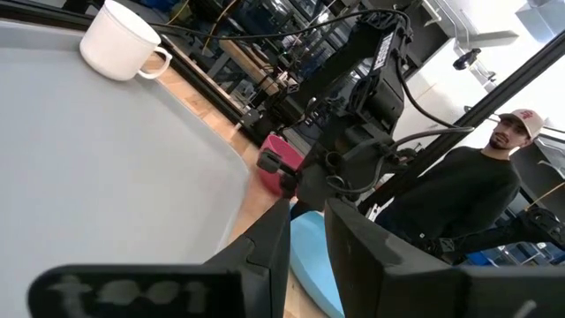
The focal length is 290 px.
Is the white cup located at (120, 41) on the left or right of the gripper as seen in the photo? left
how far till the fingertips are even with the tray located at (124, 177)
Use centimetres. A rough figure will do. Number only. 22
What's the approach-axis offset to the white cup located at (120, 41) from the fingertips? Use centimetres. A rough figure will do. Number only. 36
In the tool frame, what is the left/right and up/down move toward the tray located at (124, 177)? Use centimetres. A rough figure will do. left by 20, down by 8
